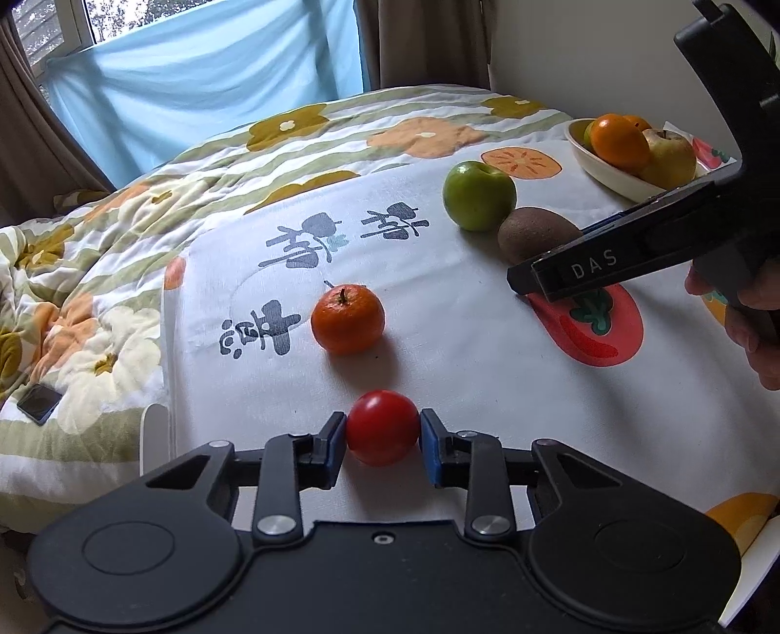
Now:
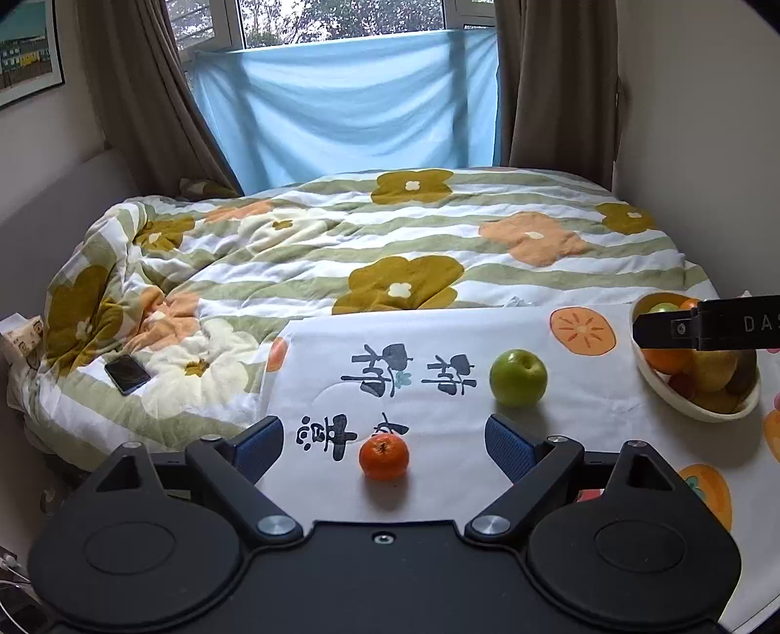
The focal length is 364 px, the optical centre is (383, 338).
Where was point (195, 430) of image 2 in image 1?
[119, 430]
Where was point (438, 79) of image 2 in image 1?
[293, 25]
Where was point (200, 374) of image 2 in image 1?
[111, 370]
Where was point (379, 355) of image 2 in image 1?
[299, 230]
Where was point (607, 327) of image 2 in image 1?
[546, 157]
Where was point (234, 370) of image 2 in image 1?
[143, 349]
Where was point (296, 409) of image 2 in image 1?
[212, 318]
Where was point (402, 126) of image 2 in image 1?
[264, 78]
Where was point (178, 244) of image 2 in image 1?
[62, 253]
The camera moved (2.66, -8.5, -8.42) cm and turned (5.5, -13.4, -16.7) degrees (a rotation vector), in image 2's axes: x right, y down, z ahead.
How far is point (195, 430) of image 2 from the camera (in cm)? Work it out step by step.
In image 1: (119, 430)
Lens distortion: too large to triangulate
Depth ≈ 54.4 cm
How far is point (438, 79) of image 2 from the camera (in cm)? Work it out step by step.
In image 1: (293, 25)
Lens distortion: too large to triangulate
Depth ≈ 123.6 cm
